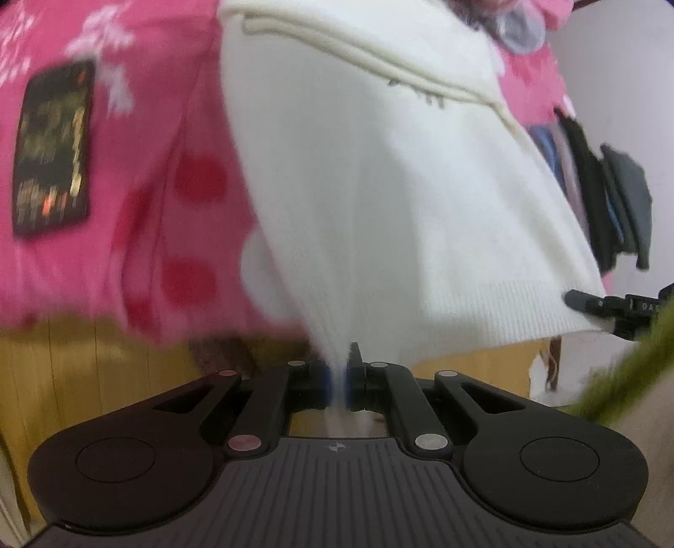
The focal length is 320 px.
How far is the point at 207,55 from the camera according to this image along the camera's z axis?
0.241 metres

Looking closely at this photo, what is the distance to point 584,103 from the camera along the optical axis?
125.3 cm

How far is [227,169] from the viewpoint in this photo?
250 millimetres

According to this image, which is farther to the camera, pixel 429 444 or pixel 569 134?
pixel 569 134

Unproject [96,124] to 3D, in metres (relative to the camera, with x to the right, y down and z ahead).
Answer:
(-0.212, -0.133, 0.190)

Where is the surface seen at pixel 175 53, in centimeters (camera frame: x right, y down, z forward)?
(-16.3, -22.2, 22.4)

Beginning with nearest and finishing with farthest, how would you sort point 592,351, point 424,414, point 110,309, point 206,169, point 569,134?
1. point 424,414
2. point 110,309
3. point 206,169
4. point 569,134
5. point 592,351

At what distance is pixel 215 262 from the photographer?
243 mm

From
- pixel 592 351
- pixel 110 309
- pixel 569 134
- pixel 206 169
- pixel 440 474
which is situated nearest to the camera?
pixel 440 474

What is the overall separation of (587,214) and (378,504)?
1.913 feet

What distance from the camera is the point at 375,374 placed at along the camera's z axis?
0.355ft

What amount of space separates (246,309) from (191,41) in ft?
0.921

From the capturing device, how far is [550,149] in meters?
0.431

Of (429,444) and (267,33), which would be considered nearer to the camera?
(429,444)

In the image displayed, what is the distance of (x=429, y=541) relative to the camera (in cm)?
3.7

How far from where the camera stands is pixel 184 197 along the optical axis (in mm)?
233

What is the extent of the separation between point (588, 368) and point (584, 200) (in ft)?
5.612

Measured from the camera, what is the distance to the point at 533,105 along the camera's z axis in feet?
1.691

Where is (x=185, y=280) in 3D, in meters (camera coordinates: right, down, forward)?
(-0.123, 0.003, 0.232)

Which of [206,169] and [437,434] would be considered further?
[206,169]

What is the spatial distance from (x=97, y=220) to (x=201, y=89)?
15.3 centimetres

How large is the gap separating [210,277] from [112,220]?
3.83 inches

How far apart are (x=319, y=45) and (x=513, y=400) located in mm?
281
